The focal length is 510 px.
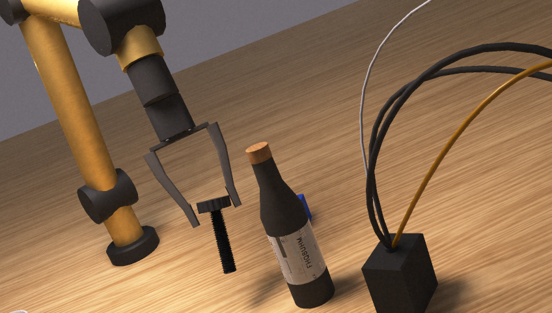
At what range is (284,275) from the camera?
68.9 centimetres

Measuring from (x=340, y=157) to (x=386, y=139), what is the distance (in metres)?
0.116

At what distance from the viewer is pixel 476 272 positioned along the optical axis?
636 millimetres

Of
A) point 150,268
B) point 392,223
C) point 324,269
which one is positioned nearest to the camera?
point 324,269

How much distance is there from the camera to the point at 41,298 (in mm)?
1043

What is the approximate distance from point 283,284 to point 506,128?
0.559 m

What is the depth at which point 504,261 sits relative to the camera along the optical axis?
25.07 inches

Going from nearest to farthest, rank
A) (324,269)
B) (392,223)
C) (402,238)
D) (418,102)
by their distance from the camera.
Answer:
(402,238) → (324,269) → (392,223) → (418,102)

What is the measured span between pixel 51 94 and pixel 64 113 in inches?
1.56

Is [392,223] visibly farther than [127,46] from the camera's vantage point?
Yes

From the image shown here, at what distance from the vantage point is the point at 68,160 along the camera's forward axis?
2.481 metres

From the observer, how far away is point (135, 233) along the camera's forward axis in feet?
3.465

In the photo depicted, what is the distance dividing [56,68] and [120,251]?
0.381 meters

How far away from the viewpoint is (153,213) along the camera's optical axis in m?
1.287

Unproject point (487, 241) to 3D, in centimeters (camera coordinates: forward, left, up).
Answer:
(68.7, -28.6, -11.5)

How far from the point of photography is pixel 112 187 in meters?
1.017

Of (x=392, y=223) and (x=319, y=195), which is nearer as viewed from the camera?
(x=392, y=223)

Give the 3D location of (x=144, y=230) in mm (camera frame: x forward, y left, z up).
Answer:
(1093, 282, -159)

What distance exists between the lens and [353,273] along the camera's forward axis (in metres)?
0.730

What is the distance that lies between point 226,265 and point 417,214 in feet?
1.053

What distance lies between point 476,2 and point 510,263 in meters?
2.200

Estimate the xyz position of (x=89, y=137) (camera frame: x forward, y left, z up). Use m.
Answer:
(0.958, 0.351, 0.035)

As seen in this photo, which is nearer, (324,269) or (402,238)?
(402,238)
